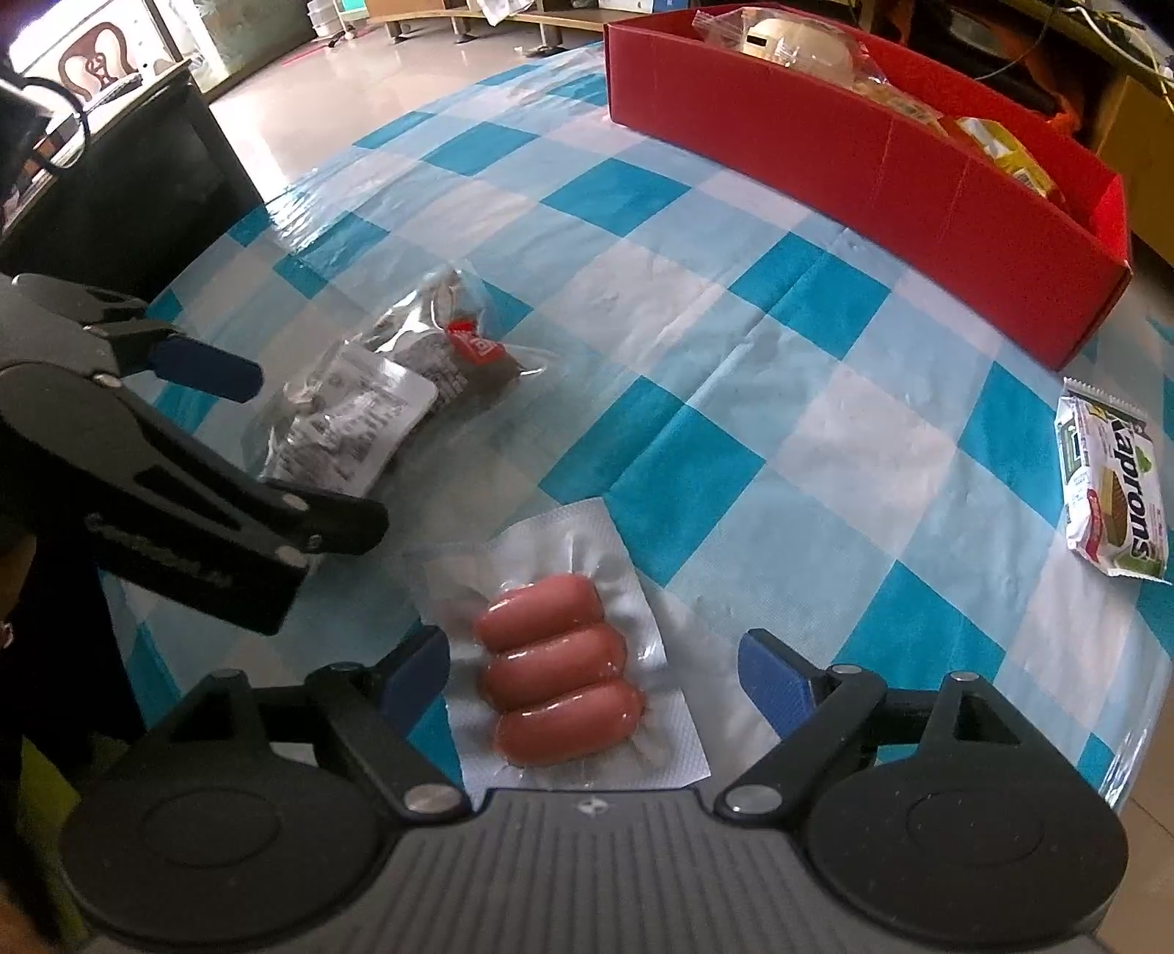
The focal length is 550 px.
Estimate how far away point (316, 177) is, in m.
0.298
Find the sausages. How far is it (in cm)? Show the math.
Position in the image: (558, 661)
Edges: (485, 689), (626, 646)
Size in the image = √((626 − 485)² + (689 − 646)²) = 147 px
Physical size ≈ 4.3 cm
Distance = focal length × physical size / size in the image = 550 × 4.3 / 147 = 16.1 cm
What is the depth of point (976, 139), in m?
0.187
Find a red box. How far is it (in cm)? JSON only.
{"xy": [881, 169], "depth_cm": 17.9}
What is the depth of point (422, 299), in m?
0.200
